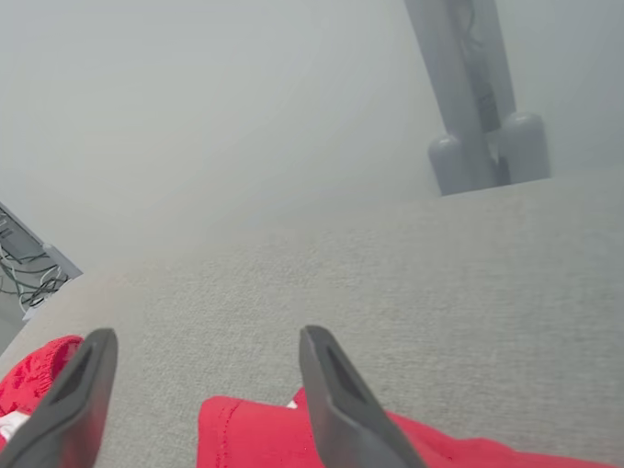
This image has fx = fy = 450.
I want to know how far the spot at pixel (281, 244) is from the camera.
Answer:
about 0.361 m
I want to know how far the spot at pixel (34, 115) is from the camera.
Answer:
about 0.746 m
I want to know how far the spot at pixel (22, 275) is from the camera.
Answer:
about 1.603 m
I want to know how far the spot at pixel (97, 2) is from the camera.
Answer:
about 0.578 m
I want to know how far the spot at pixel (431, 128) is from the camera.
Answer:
about 0.604 m
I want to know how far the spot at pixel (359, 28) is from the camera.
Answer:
about 0.539 m
